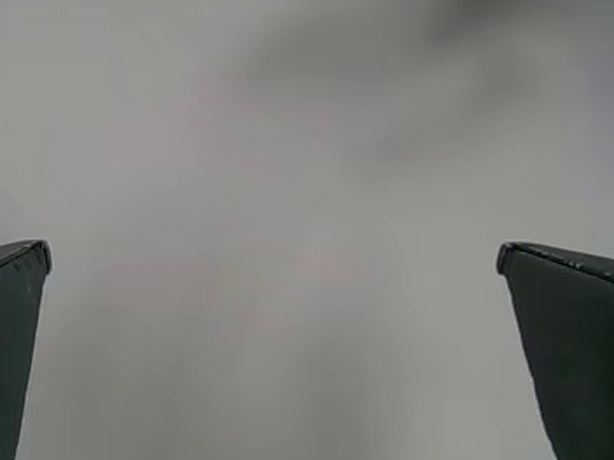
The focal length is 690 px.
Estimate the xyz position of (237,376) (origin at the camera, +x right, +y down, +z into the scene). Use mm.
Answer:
(-20, 42, 199)

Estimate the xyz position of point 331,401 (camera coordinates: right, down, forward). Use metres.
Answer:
(0.006, 0.047, 0.193)

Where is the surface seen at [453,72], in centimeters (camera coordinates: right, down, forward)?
(5.7, -6.3, 27.9)

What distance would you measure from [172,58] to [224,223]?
9.8cm

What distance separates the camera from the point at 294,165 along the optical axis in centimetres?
25.0

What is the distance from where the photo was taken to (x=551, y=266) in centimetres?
9.3

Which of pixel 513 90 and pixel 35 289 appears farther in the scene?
pixel 513 90

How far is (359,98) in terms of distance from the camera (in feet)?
0.889

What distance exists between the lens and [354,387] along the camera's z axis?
19.5 centimetres

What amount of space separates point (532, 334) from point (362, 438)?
3.87 inches

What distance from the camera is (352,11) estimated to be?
1.010ft

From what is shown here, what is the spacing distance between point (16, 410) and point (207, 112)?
7.90 inches

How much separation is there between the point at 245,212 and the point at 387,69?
9.1 centimetres

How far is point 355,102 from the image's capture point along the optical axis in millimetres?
270

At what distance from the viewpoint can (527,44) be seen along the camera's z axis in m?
0.289

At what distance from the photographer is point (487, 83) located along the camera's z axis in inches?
10.80

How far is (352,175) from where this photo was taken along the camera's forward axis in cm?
24.6

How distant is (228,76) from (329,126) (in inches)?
2.08

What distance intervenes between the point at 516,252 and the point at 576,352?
0.71 inches
